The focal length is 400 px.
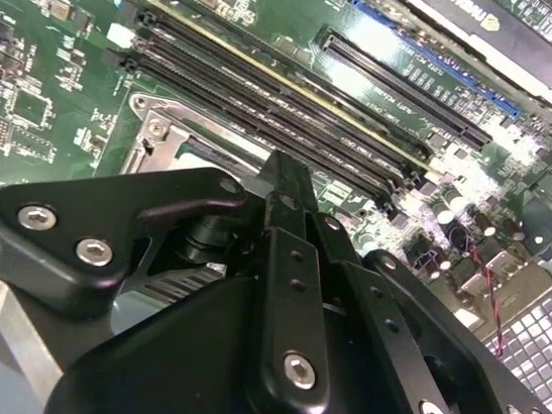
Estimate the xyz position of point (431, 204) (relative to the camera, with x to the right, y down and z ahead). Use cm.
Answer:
(8.3, -0.1, 21.7)

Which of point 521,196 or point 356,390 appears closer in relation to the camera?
point 356,390

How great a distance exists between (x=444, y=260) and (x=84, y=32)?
213mm

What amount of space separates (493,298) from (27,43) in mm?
268

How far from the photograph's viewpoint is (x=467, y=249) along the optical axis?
8.23 inches

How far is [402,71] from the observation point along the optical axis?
0.179 metres

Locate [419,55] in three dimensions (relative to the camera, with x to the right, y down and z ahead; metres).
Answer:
(0.063, -0.067, 0.176)

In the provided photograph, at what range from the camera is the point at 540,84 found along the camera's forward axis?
11.2cm

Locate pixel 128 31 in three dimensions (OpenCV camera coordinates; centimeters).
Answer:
(-5.8, -7.0, 15.3)

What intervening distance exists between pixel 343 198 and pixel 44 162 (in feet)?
0.520

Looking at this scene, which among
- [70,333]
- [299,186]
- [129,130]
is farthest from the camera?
[129,130]

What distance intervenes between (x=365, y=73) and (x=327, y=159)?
46mm

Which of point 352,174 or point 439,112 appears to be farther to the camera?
point 352,174

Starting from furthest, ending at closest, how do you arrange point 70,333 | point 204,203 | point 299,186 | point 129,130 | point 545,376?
point 545,376 > point 129,130 > point 299,186 > point 204,203 > point 70,333

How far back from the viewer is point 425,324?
4.20 inches

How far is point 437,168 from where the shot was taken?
18.6 centimetres

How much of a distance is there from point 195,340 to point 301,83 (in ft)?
0.452

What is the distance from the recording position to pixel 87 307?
0.229ft

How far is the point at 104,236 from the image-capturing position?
76 mm

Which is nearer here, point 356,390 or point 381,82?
point 356,390

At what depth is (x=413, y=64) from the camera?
17.8 centimetres

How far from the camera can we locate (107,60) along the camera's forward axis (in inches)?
6.20

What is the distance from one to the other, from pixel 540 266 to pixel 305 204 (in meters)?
0.143
